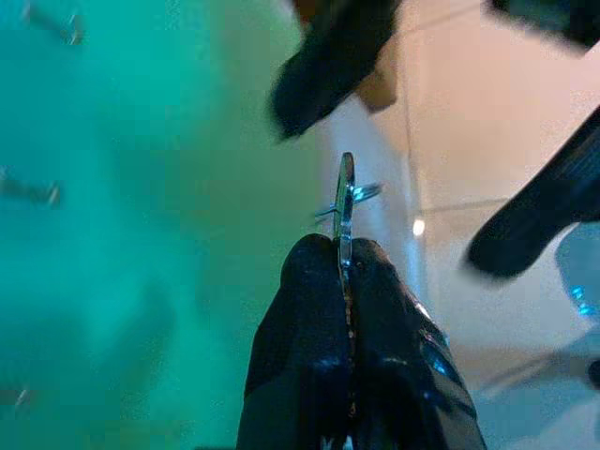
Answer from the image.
(1) What distance separates point column 343, row 331 from the camera in centimetres?
Solution: Looks like 6.3cm.
(2) From the camera, how far is point column 336, row 270 in centimetres?
Solution: Maybe 7.7cm.
(3) Is it the keys at pixel column 345, row 202 or point column 329, row 322 that's closer to the camera?
Solution: Point column 329, row 322 sits closer.
(4) How far does point column 22, row 193 lie from the point of view of this shot in centimetres?
Solution: 17.2cm from the camera.
(5) So how much further back is point column 580, row 290 than point column 307, row 41, then in centimetres?
Solution: Just about 69.2cm.
(6) What's the distance to point column 316, row 51 from the camera position in centimetres?
Solution: Around 11.7cm.
